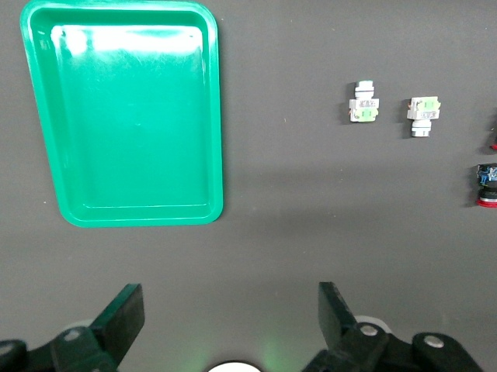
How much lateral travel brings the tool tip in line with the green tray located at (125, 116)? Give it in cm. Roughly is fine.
About 19cm left.

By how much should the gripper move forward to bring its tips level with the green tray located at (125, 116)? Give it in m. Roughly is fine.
Approx. 0.32m.

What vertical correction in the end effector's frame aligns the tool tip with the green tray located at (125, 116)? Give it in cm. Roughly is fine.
It's 15cm up.

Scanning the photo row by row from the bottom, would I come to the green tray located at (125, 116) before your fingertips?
No.

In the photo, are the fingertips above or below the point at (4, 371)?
The fingertips appear above the point at (4, 371) in the photo.

